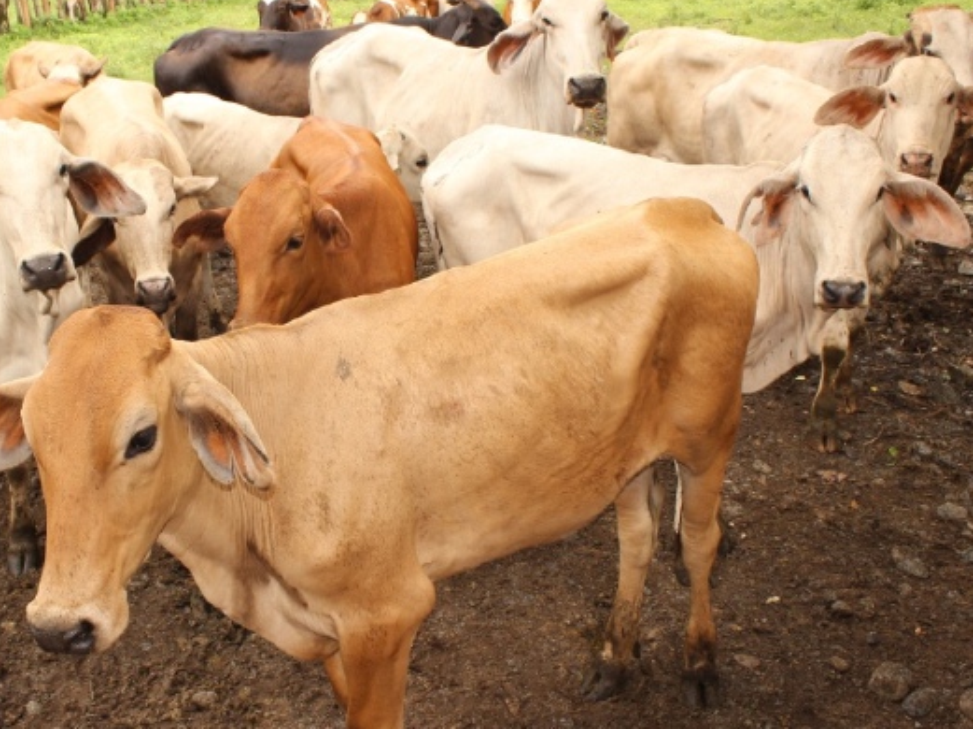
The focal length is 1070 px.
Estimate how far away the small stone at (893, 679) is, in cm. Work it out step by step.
Endpoints: (867, 682), (913, 682)
Actual size: about 16.7 cm
Size in the image = 913 - 867 = 46 px
Distance from the camera = focal length * actual size / size in the image = 1070 * 16.7 / 46 = 388.5 cm
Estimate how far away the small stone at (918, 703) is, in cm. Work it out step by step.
Endpoints: (908, 715), (935, 688)
Actual size: about 13.5 cm
Size in the image = sqrt((935 - 908)^2 + (715 - 688)^2) = 38 px
Distance from the camera = focal length * actual size / size in the image = 1070 * 13.5 / 38 = 380.1 cm
